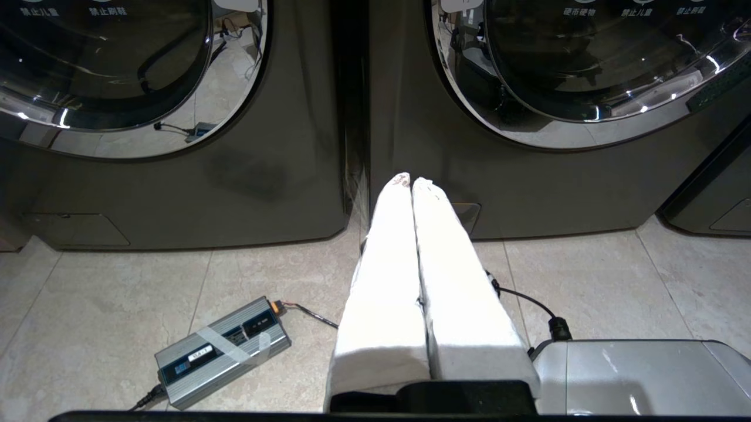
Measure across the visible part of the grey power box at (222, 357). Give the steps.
True size ≈ 10.5 cm
Endpoints: (206, 327), (234, 379)
Apparent size = √((234 - 206)² + (379 - 327)²) = 59 px
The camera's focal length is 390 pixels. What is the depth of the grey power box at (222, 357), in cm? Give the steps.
Distance from the camera = focal length × true size / apparent size = 390 × 10.5 / 59 = 69.4 cm
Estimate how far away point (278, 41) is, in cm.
50.5
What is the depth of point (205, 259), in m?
0.851
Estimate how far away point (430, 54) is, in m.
0.516
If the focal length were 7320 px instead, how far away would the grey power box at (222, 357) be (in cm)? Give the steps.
Distance from the camera = focal length × true size / apparent size = 7320 × 10.5 / 59 = 1302.7 cm
